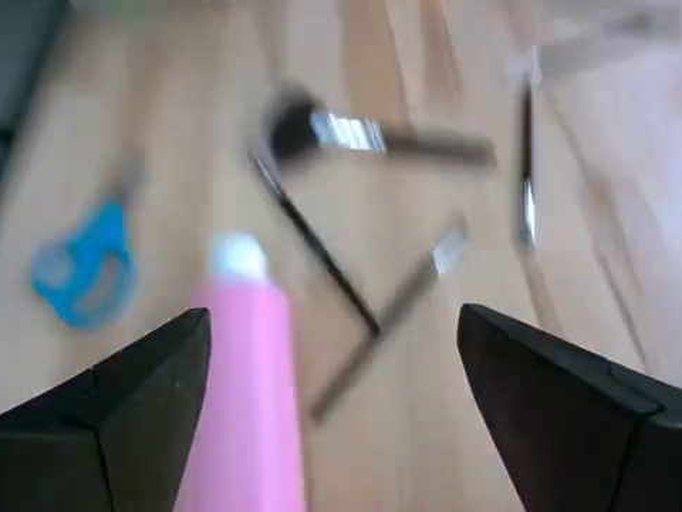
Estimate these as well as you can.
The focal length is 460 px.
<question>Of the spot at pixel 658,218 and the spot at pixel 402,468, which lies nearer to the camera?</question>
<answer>the spot at pixel 402,468</answer>
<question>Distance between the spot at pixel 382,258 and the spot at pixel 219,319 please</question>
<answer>~106 millimeters</answer>
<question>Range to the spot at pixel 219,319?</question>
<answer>~193 millimeters</answer>
